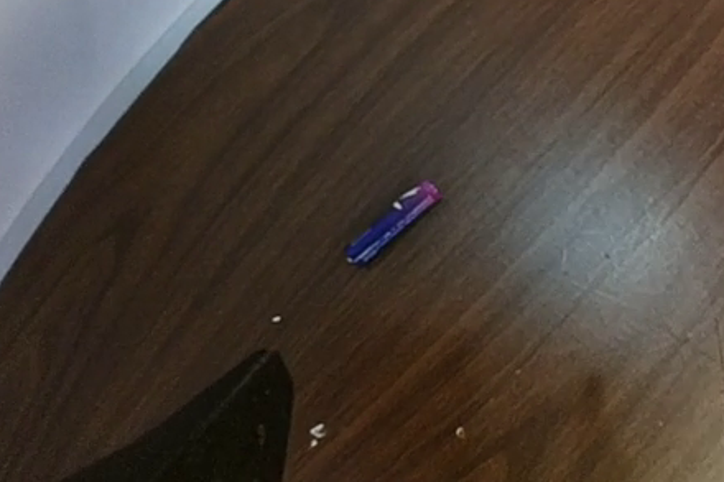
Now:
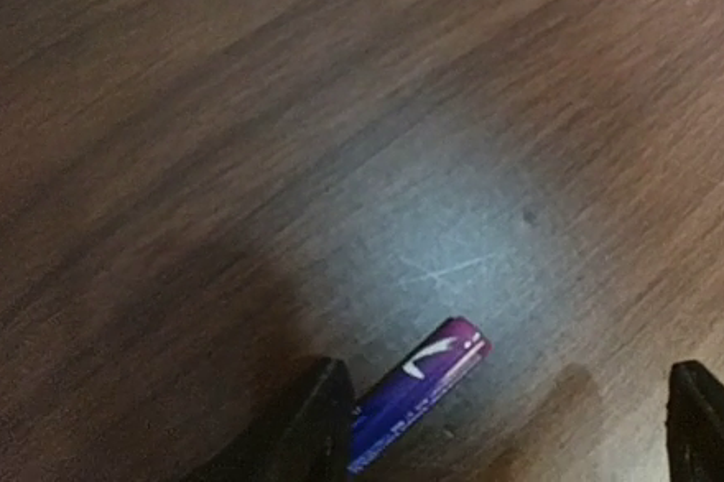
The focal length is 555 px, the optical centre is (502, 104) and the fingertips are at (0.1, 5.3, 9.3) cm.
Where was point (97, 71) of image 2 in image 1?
[227, 100]
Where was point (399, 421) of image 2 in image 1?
[387, 232]
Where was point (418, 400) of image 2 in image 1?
[397, 221]
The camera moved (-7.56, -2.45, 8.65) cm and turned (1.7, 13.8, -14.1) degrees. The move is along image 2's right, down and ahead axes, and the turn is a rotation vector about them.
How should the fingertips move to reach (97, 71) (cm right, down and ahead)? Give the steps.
In image 1: (227, 100)
Lens distortion: too large to triangulate
Depth by eye: about 11.0 cm
Right of the camera: about -9.8 cm
Down from the camera: about -0.8 cm
From the fingertips = (right, down, depth) - fingertips = (-9.8, -0.8, 11.0) - (0.1, 5.3, 9.3) = (-9.9, -6.1, 1.7) cm
Would the fingertips close on that exact spot? no
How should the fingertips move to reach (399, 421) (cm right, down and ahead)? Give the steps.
In image 1: (387, 232)
Lens distortion: too large to triangulate
Depth by eye: about 9.7 cm
Right of the camera: about -2.1 cm
Down from the camera: about 6.3 cm
From the fingertips = (right, down, depth) - fingertips = (-2.1, 6.3, 9.7) - (0.1, 5.3, 9.3) = (-2.2, 1.0, 0.4) cm
Would the fingertips close on that exact spot? maybe
